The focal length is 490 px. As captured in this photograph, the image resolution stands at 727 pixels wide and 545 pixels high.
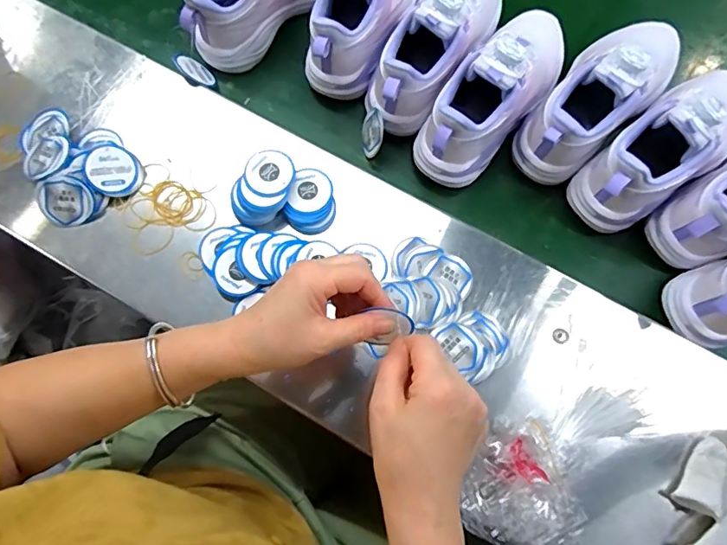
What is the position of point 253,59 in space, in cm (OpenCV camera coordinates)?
(-12.5, -24.1, 55.3)

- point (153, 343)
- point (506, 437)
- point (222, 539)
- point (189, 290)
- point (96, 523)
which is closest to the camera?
point (96, 523)

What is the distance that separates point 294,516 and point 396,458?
0.22m

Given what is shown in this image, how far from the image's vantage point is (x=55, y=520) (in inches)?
10.24

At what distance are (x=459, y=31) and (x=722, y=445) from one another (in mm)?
443

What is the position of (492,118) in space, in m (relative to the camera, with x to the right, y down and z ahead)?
(0.121, -0.146, 0.471)

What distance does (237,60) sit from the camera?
54.2 cm

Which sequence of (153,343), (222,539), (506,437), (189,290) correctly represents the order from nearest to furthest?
1. (222,539)
2. (153,343)
3. (506,437)
4. (189,290)

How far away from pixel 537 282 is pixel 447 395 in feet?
0.74

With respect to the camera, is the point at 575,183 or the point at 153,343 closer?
the point at 153,343

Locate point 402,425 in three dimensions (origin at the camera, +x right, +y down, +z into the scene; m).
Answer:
(0.023, 0.093, 0.303)

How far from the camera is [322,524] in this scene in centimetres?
52.8

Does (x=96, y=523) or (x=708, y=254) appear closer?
(x=96, y=523)

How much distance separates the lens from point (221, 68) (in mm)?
547

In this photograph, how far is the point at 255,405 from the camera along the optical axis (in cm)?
55.9

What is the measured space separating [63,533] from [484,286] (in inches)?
14.73

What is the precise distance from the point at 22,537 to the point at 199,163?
1.179 ft

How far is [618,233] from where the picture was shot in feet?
1.73

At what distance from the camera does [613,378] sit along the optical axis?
46.2 cm

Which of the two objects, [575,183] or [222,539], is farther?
[575,183]

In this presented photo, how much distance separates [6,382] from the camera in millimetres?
338

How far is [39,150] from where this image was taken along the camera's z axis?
0.48 metres

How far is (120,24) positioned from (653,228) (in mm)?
638
